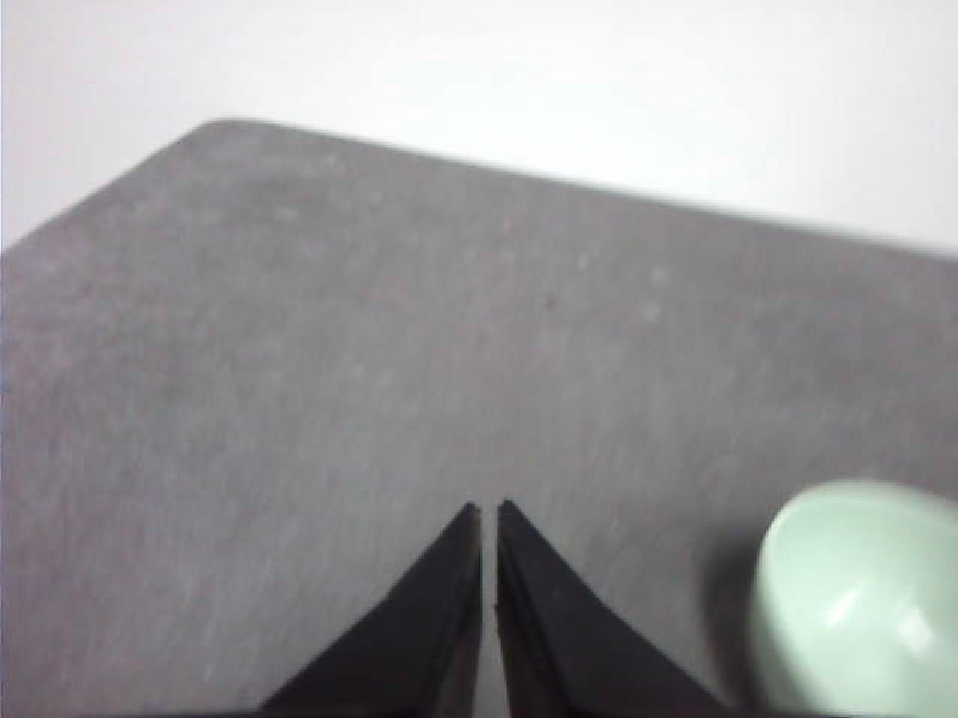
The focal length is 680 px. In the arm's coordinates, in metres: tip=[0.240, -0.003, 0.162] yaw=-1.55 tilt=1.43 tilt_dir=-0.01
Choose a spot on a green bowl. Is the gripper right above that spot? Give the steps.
Green bowl: at (862, 606)
Spot straight below the gripper: below the picture
Gap right in the picture ≈ 0.184 m
Gap up in the picture ≈ 0.113 m
Picture right, in the arm's axes = (cos(yaw), sin(yaw)) = (cos(-1.55), sin(-1.55)) = (0.021, -1.000)
Picture up, in the arm's axes = (-sin(yaw), cos(yaw)) = (1.000, 0.021)
Move = gap right × picture right + gap up × picture up = 0.184 × (0.021, -1.000) + 0.113 × (1.000, 0.021) = (0.117, -0.182) m
Target = tip + move = (0.240, -0.003) + (0.117, -0.182) = (0.357, -0.185) m
Length of the move = √(0.117² + (-0.182)²) = 0.216 m
Lined up (within 0.02 m)? 0.216 ≥ 0.02, so no
